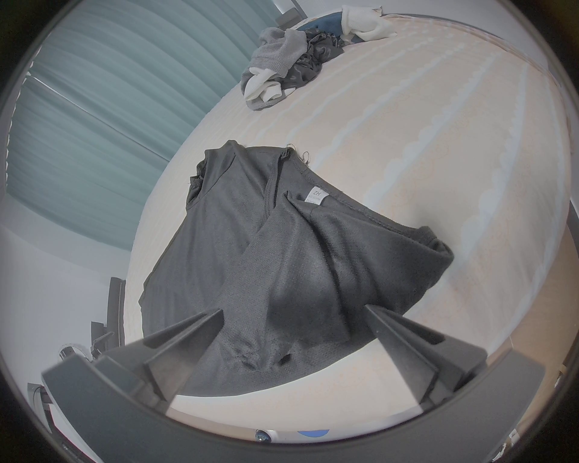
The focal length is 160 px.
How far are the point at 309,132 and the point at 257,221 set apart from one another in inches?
5.42

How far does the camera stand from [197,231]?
0.248 metres

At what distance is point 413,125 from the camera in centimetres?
11.1

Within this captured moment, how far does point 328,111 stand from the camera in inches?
7.14

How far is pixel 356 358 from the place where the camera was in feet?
0.275

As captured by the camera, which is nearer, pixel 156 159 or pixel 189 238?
pixel 189 238

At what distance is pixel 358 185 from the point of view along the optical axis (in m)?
0.128

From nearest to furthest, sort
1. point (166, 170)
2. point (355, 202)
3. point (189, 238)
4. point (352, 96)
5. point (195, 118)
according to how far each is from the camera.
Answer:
point (355, 202) < point (352, 96) < point (189, 238) < point (166, 170) < point (195, 118)

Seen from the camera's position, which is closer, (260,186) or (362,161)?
(362,161)

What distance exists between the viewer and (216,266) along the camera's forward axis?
0.618 ft

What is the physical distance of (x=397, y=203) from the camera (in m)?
0.105

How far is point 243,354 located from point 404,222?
17.1 centimetres

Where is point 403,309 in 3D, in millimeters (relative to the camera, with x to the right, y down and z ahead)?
(77, 52, 84)

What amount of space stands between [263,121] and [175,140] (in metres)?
1.413

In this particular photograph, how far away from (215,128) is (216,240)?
1.668 feet

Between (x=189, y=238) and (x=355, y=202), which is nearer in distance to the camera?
(x=355, y=202)

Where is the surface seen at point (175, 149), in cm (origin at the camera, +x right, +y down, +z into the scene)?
(-106.3, -76.7, 115.2)

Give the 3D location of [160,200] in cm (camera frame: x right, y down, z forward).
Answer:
(-63.1, -15.4, 62.4)

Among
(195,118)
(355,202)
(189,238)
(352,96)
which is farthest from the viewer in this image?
(195,118)

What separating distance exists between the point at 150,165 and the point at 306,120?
1.723 meters

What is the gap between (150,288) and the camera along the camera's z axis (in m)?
0.325

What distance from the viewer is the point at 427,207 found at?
0.090 m

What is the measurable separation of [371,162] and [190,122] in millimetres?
1572
